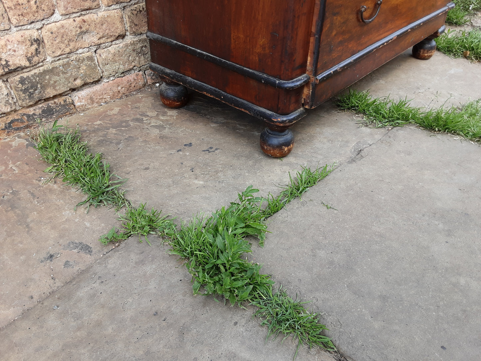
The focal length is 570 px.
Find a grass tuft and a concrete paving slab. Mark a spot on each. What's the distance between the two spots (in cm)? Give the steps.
Grass tuft: at (79, 166), depth: about 135.3 cm
Concrete paving slab: at (207, 151), depth: about 144.1 cm
Offset across the image: about 30.3 cm
Depth offset = 144.1 - 135.3 = 8.8 cm
Distance = sqrt(offset across the image^2 + depth offset^2) = sqrt(30.3^2 + 8.8^2) = 31.6 cm
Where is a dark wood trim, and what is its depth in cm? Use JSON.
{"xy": [233, 66], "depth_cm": 133.2}
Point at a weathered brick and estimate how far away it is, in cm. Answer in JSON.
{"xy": [54, 78], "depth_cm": 148.3}
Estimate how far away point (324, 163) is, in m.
1.413
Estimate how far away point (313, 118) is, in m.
1.586
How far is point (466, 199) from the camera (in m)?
1.315
